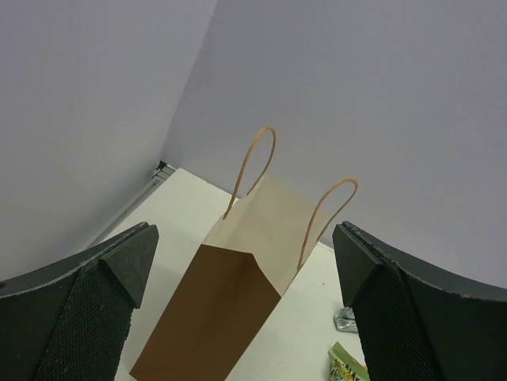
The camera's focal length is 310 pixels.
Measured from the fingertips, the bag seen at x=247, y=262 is 6.4in away.
